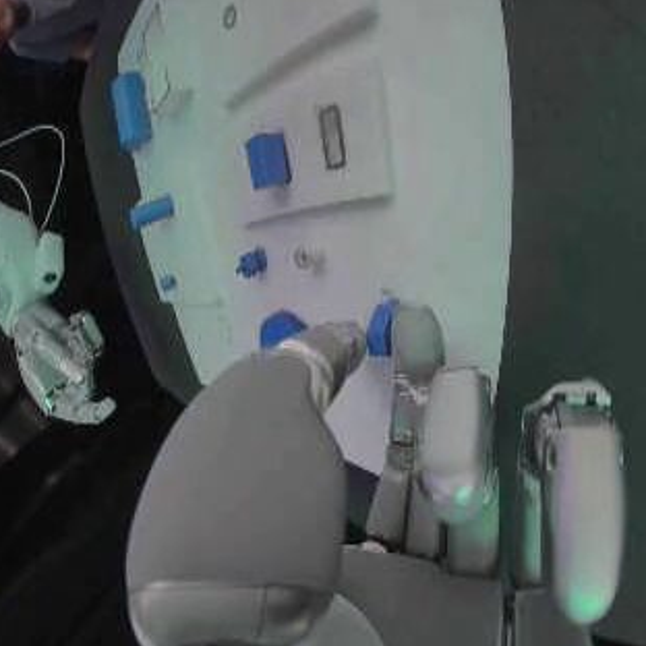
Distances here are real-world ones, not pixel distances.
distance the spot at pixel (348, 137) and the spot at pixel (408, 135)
2.7 centimetres.

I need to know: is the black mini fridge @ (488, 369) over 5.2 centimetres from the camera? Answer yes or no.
This photo doesn't show any black mini fridge.

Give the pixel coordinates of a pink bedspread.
There isn't a pink bedspread in this view.

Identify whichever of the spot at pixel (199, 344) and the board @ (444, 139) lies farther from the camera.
The spot at pixel (199, 344).

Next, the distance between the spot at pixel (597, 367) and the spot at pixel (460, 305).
7.1 centimetres.

